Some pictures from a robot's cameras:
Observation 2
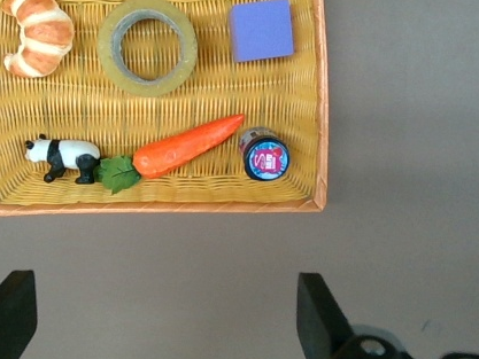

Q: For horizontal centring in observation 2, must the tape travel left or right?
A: Right.
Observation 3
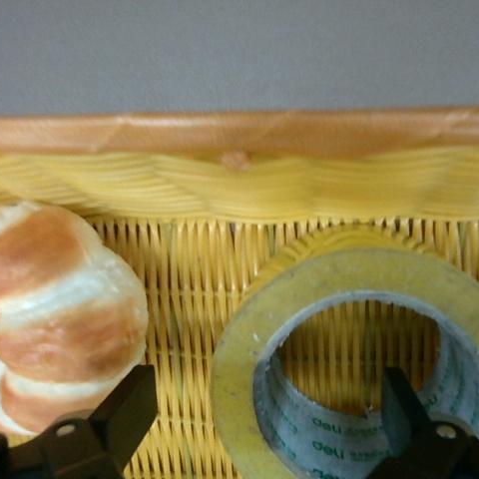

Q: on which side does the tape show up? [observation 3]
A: Right.
